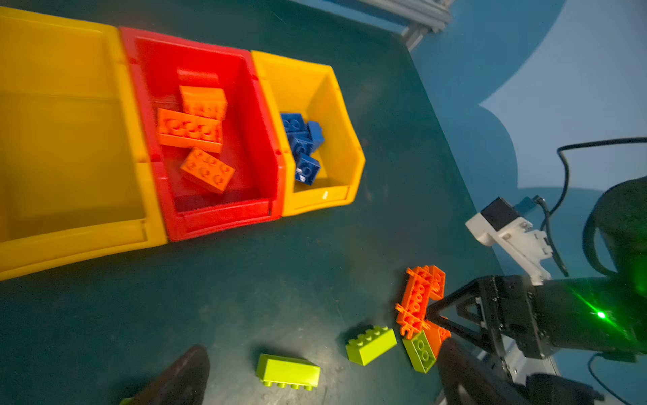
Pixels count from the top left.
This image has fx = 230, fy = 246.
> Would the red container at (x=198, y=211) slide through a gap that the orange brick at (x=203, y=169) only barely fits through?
No.
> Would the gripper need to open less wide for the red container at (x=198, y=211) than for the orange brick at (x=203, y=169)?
No.
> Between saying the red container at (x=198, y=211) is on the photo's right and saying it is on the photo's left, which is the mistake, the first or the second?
The first.
